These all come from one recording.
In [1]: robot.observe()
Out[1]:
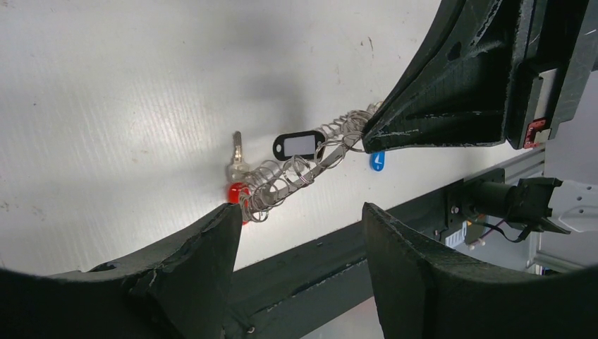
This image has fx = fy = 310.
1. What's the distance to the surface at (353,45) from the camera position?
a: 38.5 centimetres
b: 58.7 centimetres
a
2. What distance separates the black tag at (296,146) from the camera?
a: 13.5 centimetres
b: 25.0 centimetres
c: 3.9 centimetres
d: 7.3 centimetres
b
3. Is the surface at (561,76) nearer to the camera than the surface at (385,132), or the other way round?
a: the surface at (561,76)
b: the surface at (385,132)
a
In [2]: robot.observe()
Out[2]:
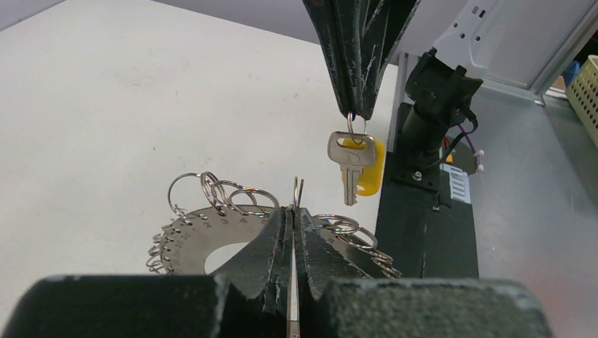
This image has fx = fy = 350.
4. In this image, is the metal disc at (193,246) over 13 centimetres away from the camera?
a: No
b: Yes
b
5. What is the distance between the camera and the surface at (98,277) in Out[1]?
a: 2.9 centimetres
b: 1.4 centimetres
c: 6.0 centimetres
c
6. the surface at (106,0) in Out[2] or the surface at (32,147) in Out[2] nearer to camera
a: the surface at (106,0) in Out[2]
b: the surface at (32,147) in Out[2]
b
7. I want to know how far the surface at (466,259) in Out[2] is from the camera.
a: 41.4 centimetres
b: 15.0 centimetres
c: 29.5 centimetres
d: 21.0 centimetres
a
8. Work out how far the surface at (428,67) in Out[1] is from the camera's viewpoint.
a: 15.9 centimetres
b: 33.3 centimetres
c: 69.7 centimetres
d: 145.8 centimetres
a
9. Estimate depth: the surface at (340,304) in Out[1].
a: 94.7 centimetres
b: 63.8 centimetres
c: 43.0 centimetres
c
